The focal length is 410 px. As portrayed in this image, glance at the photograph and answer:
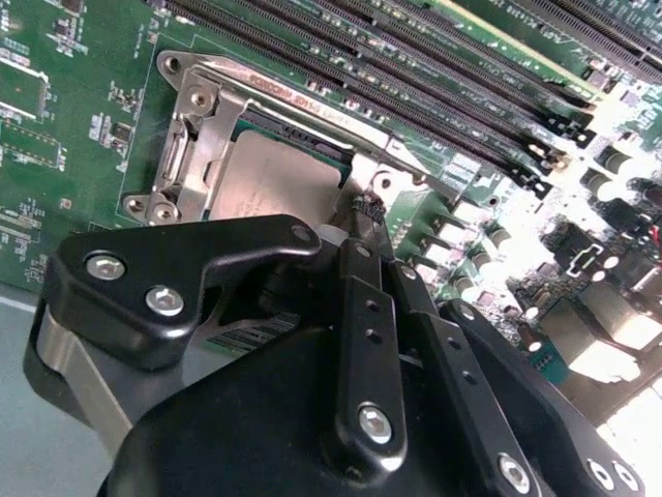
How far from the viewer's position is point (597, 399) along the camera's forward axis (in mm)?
179

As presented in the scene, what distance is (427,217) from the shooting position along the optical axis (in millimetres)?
164

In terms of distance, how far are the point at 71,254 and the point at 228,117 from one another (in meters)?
0.08

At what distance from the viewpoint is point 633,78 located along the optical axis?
0.448 ft

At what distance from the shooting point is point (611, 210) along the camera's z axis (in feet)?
0.53

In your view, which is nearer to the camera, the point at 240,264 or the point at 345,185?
the point at 240,264

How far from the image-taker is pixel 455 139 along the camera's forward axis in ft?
0.47

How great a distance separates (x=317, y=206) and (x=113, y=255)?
0.287 feet

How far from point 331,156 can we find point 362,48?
37 millimetres

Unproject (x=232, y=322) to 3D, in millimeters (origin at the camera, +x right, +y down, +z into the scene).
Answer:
(-25, 19, 103)

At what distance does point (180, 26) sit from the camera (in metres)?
0.13

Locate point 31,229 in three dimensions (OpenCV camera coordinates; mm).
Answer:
(-121, -7, 165)

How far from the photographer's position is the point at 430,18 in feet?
0.41

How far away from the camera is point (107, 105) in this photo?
0.460 ft

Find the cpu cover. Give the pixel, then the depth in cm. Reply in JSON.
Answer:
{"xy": [198, 128], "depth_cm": 14.0}

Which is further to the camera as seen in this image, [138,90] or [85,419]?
[138,90]

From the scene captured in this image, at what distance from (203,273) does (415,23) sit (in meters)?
0.10

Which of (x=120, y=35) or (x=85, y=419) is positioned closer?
(x=85, y=419)
